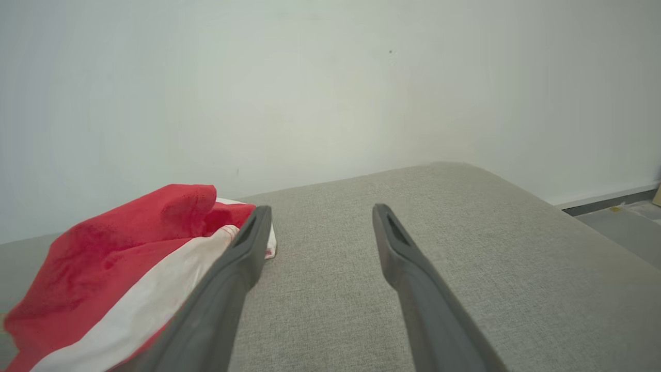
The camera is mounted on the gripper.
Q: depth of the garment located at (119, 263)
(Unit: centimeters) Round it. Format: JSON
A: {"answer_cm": 19}
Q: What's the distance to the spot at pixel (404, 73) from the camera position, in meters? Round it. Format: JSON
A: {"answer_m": 0.55}
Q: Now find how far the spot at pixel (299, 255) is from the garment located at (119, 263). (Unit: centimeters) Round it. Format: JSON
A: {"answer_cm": 16}
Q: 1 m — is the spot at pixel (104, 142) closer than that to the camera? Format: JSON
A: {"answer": true}
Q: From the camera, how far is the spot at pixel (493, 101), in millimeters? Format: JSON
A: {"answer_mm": 590}
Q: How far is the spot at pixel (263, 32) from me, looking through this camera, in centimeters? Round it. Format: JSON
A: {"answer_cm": 49}
